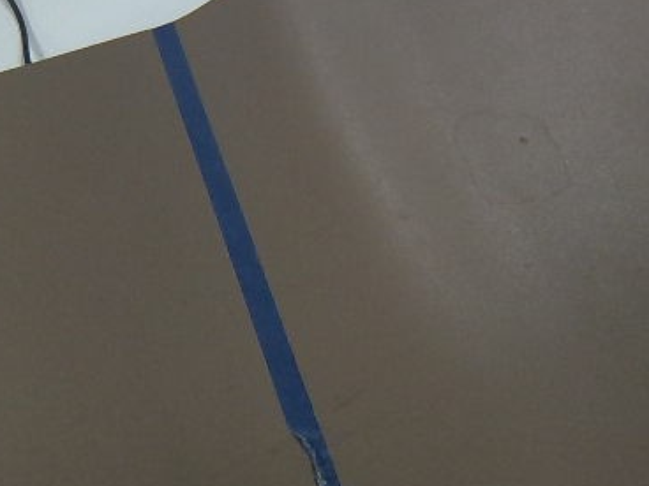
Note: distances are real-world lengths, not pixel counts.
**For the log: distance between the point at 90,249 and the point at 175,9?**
9.7 in

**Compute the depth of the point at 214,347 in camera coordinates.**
11.7 in

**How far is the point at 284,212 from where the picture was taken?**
12.7 in

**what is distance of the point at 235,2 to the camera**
14.8 in

